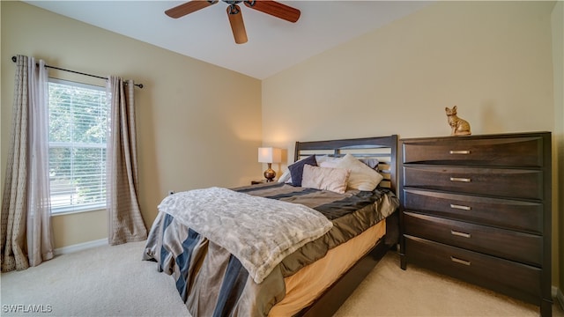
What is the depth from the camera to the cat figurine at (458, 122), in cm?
176.8
